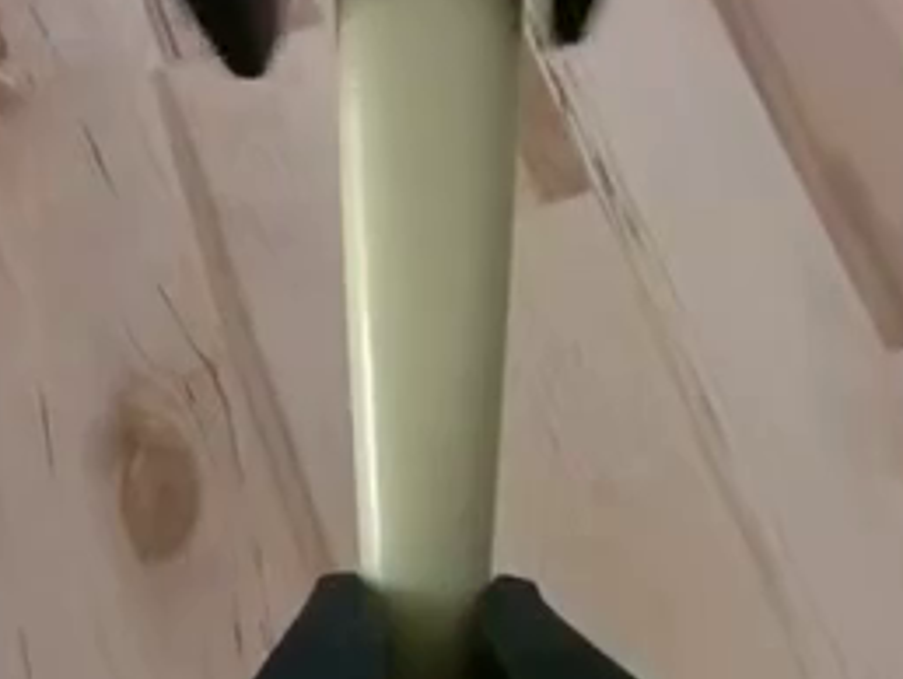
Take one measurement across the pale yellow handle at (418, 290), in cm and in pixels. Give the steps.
Actual size ~ 1.4 cm
Edge pixels: (348, 290), (505, 290)
Size in the image = 505 - 348 = 157 px
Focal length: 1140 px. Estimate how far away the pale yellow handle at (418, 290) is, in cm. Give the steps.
Depth = focal length * actual size / size in the image = 1140 * 1.4 / 157 = 10.2 cm
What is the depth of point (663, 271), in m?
0.246
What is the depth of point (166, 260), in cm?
25.4
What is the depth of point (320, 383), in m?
0.242
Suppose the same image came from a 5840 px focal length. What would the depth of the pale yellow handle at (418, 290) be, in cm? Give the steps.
Depth = focal length * actual size / size in the image = 5840 * 1.4 / 157 = 52.1 cm
